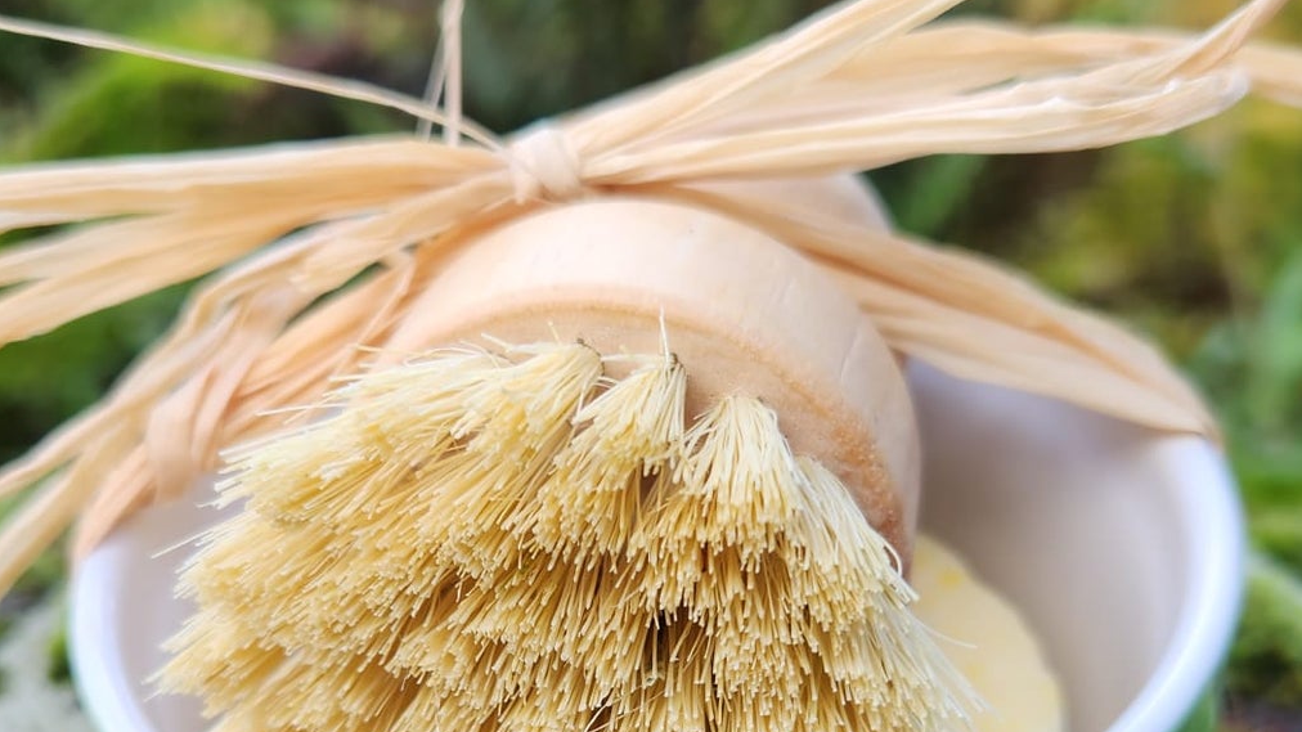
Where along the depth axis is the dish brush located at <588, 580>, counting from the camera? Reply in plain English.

The dish brush located at <588, 580> lies at roughly 146 mm from the camera.

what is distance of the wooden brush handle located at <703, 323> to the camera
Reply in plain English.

The image puts the wooden brush handle located at <703, 323> at a depth of 148 mm.

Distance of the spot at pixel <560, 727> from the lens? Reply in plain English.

The spot at pixel <560, 727> sits 145 mm from the camera.

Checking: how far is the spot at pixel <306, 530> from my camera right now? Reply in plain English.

The camera is separated from the spot at pixel <306, 530> by 146 mm.

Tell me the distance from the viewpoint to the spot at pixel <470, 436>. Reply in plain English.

As far as I can tell, the spot at pixel <470, 436> is 145 mm from the camera.

